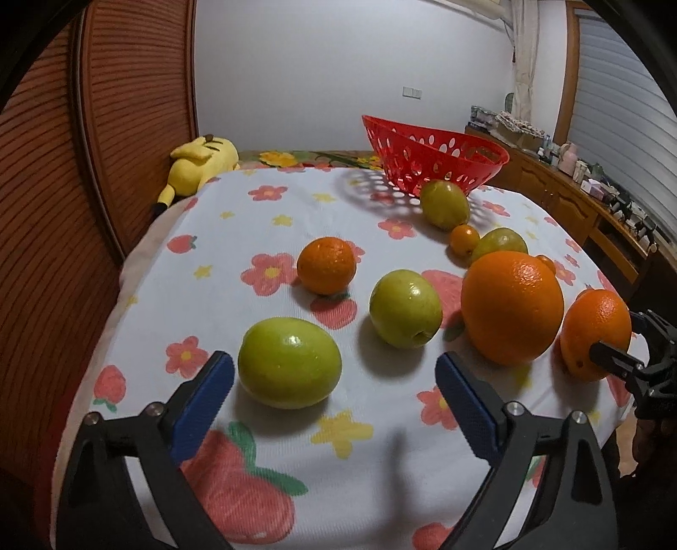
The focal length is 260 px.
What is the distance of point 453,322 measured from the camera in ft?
0.633

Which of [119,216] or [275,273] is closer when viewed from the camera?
[275,273]

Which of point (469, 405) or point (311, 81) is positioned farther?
point (311, 81)

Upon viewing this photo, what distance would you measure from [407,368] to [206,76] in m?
2.309

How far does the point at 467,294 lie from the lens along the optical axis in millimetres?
163

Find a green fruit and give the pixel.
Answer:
(290, 363)

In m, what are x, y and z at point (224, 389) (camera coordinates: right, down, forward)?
(-0.049, 0.048, 0.100)

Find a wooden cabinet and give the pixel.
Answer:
(571, 199)

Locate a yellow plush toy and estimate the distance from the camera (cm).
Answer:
(203, 165), 77.6 cm

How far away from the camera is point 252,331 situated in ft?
0.402

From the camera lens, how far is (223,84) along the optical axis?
145.0 centimetres

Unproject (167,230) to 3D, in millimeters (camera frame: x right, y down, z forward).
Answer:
(-482, -145, 622)

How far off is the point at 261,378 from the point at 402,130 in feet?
1.605

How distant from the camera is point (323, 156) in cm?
128.3

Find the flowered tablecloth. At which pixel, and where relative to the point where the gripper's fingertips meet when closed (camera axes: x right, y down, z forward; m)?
[262, 220], offset (-0.083, -0.104, 0.151)

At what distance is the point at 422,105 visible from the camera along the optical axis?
5.729 ft

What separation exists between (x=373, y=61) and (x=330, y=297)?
2.156 m

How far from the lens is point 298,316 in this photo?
0.187 meters

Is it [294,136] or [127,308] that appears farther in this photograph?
[294,136]

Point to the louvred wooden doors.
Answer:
(64, 169)

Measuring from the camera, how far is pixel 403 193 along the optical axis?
0.370 meters

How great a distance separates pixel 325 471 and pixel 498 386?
130mm
